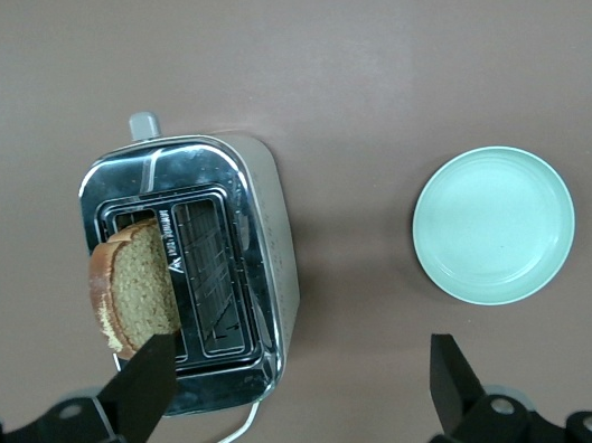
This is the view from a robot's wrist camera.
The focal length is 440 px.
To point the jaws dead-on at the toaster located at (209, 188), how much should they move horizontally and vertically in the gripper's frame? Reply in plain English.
Move the gripper 3.6 in left and 1.4 in up.
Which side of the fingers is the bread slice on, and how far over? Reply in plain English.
That's 6.0 in left.
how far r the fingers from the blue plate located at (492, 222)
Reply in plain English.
Around 17.2 in to the blue plate.
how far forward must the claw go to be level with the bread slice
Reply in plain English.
7.1 in from the fingertips.
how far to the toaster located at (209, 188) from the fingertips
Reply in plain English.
9.0 in in a straight line.
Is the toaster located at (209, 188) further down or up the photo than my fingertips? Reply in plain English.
In the photo, the toaster located at (209, 188) appears further up.
